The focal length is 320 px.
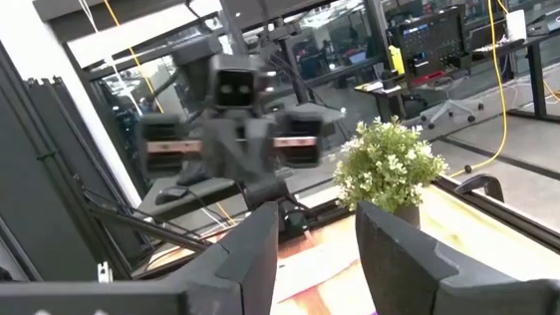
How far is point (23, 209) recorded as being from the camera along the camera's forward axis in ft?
8.552

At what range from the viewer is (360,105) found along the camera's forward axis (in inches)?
145.47

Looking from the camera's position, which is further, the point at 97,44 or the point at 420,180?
the point at 97,44

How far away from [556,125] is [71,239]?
13.830 ft

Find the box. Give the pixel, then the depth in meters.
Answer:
(309, 268), 0.593 meters

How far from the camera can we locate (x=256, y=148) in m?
0.311

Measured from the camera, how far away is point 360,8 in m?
3.492

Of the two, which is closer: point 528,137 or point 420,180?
point 420,180

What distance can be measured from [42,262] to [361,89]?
9.634ft

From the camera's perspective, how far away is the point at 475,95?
3609 mm

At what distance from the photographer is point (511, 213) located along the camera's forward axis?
0.524 metres

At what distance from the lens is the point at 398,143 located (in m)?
0.523

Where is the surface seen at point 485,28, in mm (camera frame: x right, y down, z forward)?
(1514, -951, 2304)

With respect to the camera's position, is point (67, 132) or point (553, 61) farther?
point (553, 61)

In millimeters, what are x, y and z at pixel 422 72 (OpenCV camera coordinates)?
(996, -594, 2207)

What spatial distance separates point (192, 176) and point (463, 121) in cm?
311.6

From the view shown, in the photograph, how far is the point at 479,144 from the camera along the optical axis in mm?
2720

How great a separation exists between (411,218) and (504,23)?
2.587 metres
